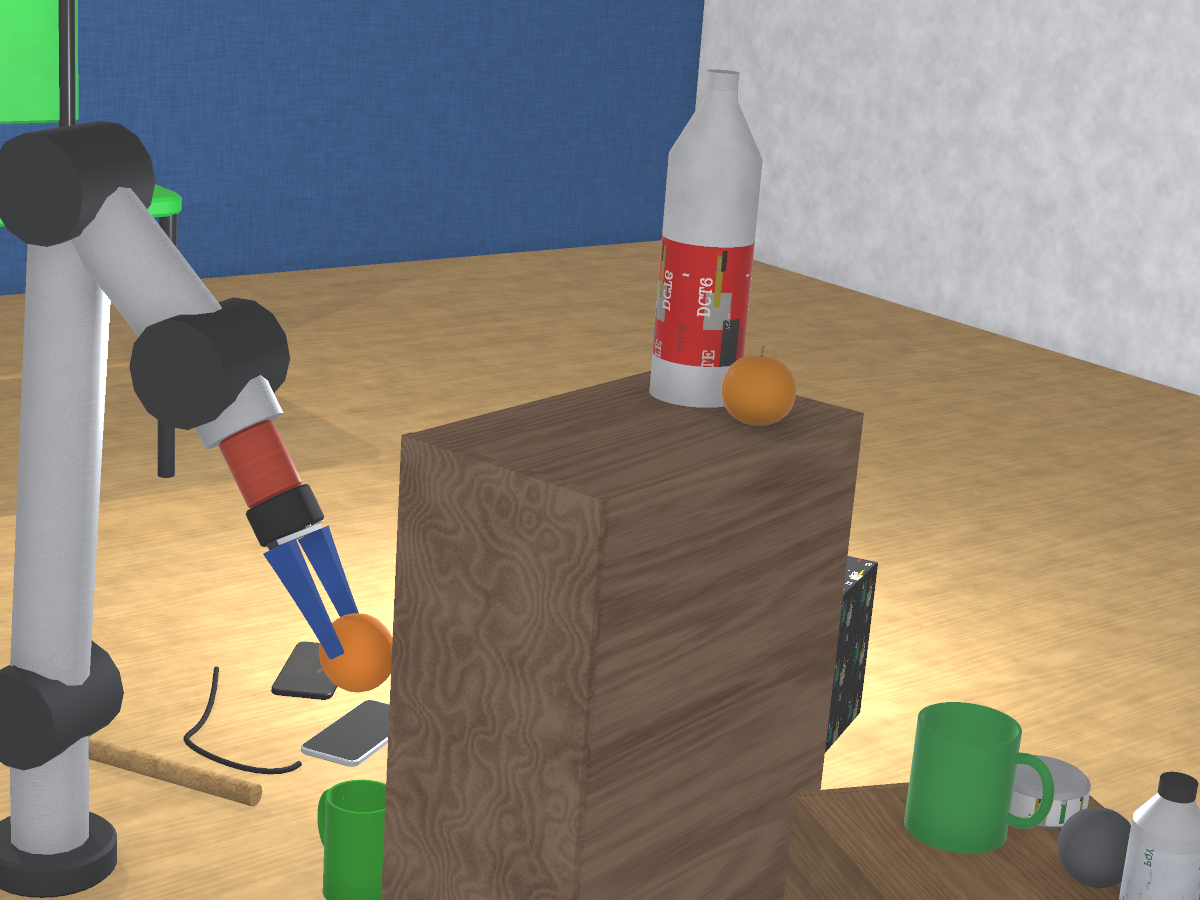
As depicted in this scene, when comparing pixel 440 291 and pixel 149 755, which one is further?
pixel 440 291

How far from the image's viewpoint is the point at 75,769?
6.500ft

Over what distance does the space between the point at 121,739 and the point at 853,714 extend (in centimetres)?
89.8

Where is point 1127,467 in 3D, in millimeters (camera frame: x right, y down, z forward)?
(974, 32, 3680)

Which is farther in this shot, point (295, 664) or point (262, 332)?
point (295, 664)

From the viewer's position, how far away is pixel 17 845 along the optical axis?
1.997 m

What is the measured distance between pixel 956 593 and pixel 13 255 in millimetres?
2327

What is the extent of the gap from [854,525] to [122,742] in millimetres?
1365

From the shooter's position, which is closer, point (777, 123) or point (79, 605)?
point (79, 605)

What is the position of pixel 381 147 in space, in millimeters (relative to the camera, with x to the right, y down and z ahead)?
(-527, -730, 4807)

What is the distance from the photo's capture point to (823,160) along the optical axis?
197.82 inches

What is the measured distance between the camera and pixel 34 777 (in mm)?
1965

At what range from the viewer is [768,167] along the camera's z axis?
5187 mm

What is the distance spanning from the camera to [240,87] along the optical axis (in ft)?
14.870

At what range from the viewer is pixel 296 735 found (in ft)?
7.762

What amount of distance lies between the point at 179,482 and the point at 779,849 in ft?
5.051

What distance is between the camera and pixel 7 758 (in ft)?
6.393
